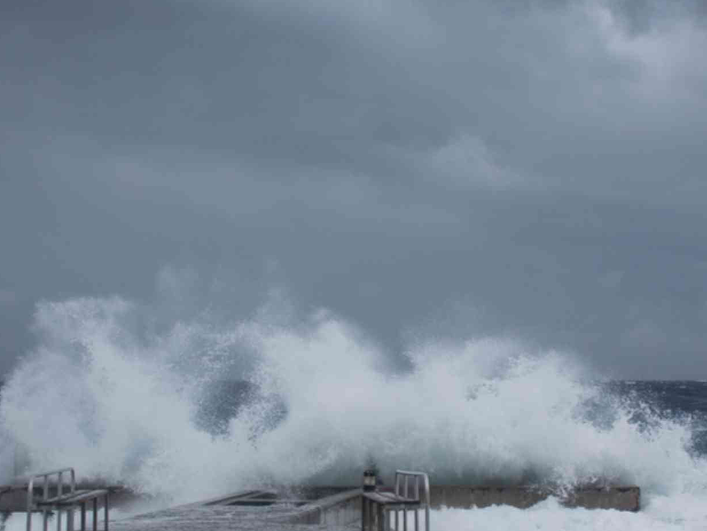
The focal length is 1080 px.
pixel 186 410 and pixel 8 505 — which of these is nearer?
pixel 8 505

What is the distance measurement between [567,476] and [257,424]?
6479 millimetres

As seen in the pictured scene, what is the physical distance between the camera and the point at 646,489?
2133cm

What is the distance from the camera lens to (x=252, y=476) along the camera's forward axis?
808 inches

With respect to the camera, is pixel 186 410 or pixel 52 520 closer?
pixel 52 520

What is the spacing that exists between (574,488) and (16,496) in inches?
403

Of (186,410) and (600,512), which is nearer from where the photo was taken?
(600,512)

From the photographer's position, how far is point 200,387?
2522 centimetres

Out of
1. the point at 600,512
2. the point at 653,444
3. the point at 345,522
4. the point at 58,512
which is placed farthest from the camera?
the point at 653,444

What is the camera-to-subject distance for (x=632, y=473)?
2149 cm

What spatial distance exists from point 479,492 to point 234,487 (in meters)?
4.52

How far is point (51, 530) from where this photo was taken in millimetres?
16916

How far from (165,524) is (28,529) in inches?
88.9

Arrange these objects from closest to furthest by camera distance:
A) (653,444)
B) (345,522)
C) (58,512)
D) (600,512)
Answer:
(58,512), (345,522), (600,512), (653,444)

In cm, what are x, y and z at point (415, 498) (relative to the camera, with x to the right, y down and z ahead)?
(64, 241, 1114)

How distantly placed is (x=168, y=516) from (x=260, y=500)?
12.1ft

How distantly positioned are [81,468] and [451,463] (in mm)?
7357

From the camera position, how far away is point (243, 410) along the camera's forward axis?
2430cm

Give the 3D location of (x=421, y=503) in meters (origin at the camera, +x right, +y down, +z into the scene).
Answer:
(0.69, 2.42, 10.96)

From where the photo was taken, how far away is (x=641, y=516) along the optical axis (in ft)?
59.7

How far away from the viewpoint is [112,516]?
54.1ft

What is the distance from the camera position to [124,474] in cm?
2065

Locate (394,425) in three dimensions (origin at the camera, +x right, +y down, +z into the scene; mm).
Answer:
(847, 3286, 22214)
